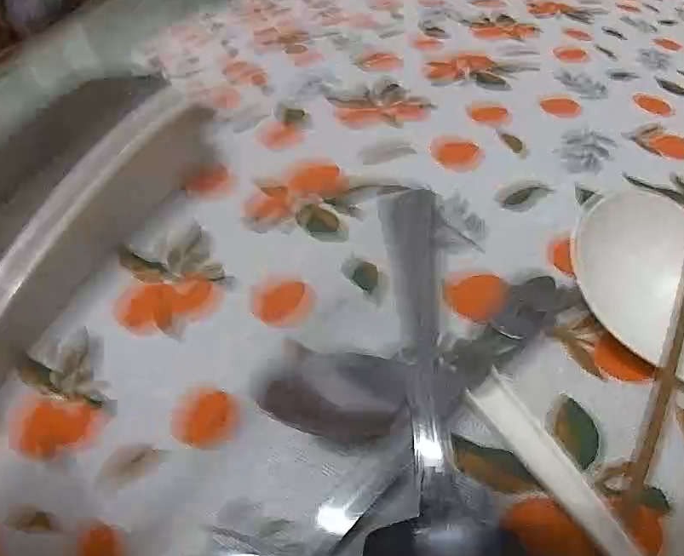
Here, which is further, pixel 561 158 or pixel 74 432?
pixel 561 158

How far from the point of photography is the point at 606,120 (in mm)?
227

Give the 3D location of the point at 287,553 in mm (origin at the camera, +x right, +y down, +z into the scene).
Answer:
(-17, 70, 123)

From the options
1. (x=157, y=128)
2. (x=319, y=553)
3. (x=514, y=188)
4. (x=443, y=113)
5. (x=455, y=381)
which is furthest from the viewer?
(x=443, y=113)

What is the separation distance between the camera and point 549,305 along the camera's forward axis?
0.157 metres

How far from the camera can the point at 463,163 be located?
0.715 feet

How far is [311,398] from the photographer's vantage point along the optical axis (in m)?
0.153

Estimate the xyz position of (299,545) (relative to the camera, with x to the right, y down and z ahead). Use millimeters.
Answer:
(-13, 68, 123)

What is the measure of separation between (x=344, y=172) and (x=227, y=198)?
5.4 cm

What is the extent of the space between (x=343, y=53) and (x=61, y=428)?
0.905ft

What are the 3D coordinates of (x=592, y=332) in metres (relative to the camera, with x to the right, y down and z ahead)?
(0.076, 0.016, 0.147)

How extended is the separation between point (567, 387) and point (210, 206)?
16.9 centimetres

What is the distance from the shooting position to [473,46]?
12.08 inches

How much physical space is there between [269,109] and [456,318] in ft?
0.606

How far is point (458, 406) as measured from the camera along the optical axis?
14.1 centimetres

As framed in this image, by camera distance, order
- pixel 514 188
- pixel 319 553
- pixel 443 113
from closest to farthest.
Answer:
pixel 319 553 < pixel 514 188 < pixel 443 113

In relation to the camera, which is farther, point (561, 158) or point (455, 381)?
point (561, 158)

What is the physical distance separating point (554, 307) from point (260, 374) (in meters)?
0.096

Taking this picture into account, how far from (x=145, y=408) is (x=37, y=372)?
0.066 m

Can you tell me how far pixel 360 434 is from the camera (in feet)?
0.465

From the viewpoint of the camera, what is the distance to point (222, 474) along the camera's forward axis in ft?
0.467

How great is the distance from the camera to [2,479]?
0.158m

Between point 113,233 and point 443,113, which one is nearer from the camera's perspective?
point 113,233
